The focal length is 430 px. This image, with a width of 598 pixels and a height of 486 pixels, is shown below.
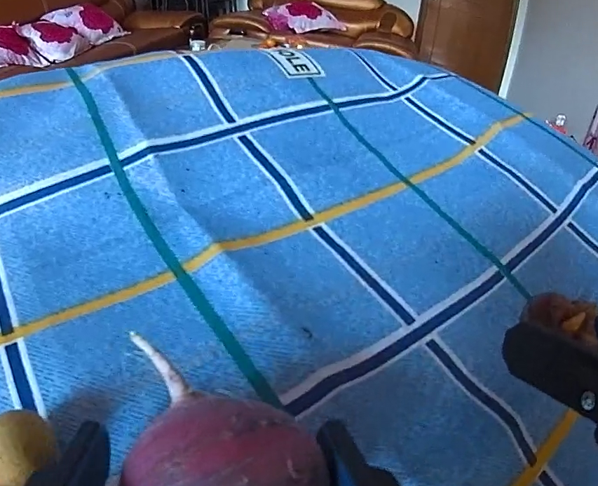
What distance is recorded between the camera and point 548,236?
24.1 centimetres

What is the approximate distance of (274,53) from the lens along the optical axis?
0.30m

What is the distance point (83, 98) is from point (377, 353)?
0.21 metres

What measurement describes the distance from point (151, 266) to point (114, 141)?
8.4 centimetres

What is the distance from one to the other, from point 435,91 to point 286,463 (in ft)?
1.07

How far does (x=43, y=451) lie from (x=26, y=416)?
12mm

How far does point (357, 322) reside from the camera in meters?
0.18

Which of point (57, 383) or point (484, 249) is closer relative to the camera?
point (57, 383)

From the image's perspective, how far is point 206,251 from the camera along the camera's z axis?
7.47 inches

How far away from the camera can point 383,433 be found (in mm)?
136

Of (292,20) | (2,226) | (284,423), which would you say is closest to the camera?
(284,423)

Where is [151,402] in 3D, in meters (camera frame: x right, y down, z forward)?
(-0.050, 0.054, 0.132)

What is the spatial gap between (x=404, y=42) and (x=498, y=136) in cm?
321.7

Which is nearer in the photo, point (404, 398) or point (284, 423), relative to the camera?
point (284, 423)

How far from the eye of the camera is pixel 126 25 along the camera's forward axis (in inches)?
106.69

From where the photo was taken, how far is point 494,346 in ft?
0.59

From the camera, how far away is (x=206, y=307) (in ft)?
0.56

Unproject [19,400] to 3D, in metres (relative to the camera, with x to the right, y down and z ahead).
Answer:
(-0.099, 0.054, 0.122)

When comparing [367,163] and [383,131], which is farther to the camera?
[383,131]

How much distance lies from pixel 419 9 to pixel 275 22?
149.8 cm

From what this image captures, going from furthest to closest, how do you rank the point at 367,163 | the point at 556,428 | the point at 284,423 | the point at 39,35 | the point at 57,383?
the point at 39,35 > the point at 367,163 > the point at 556,428 > the point at 57,383 > the point at 284,423

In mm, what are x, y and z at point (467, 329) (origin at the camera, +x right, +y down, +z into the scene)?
(79, 36, 186)

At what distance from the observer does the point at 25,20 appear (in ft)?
6.55
